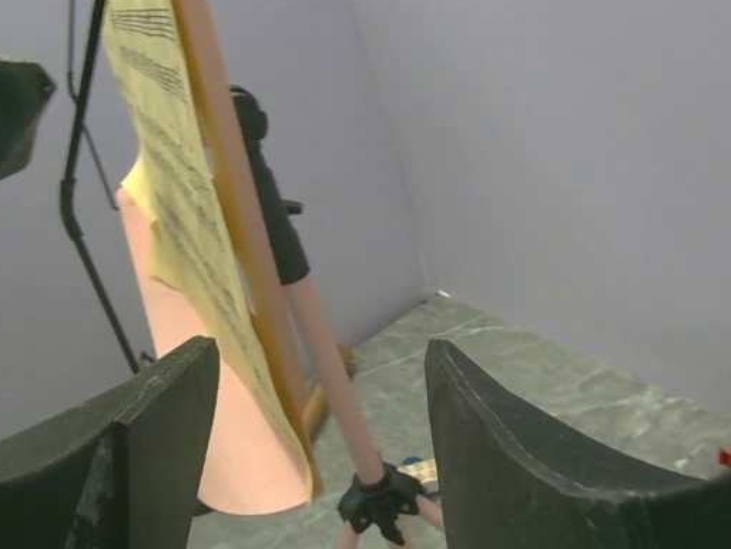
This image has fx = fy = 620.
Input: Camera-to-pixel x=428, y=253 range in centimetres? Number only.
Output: 110.3
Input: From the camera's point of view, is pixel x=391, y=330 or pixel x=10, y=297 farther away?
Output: pixel x=391, y=330
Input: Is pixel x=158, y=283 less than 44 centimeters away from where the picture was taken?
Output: yes
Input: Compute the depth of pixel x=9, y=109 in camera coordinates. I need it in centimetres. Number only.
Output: 24.6
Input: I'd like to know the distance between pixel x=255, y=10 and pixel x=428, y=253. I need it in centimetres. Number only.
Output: 49.1
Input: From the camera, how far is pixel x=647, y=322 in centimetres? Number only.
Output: 75.2
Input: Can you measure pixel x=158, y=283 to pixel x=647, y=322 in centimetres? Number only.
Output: 62.3
